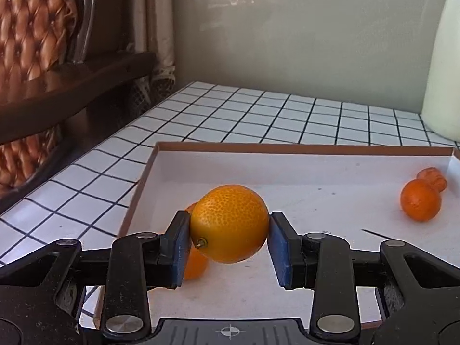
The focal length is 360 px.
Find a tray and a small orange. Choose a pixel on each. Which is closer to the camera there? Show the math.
Tray: at (341, 191), depth ~ 35.1 cm
Small orange: at (229, 221), depth ~ 13.2 cm
Comparison: 13.2 < 35.1
Answer: small orange
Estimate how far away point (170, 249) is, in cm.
10.4
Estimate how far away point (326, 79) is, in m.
0.646
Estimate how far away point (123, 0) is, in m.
0.634
